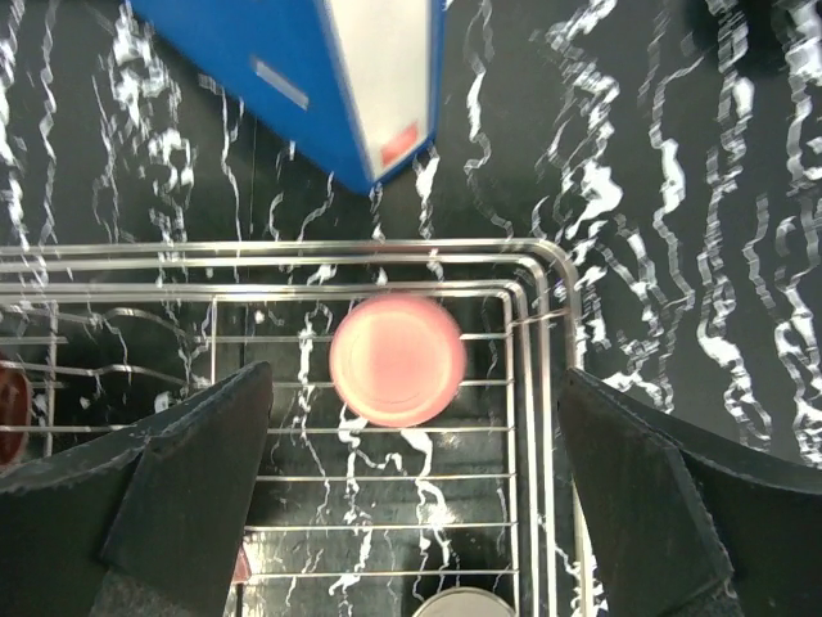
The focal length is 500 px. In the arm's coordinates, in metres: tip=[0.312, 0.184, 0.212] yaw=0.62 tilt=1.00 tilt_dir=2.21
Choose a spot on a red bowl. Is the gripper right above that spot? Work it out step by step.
Red bowl: at (398, 350)
Spot straight below the gripper: (417, 379)
Offset right in the image ≈ -0.008 m
Offset up in the image ≈ 0.013 m
Image right, in the arm's axes = (cos(yaw), sin(yaw)) = (cos(0.62), sin(0.62)) = (0.814, 0.581)
Image up, in the arm's axes = (-sin(yaw), cos(yaw)) = (-0.581, 0.814)
Move = offset right × image right + offset up × image up = -0.008 × (0.814, 0.581) + 0.013 × (-0.581, 0.814) = (-0.014, 0.006) m
New position = tip + move = (0.312, 0.184) + (-0.014, 0.006) = (0.298, 0.190) m
Distance to move = √((-0.014)² + 0.006²) = 0.015 m
Lined up (within 0.02 m)? 0.015 < 0.02, so yes
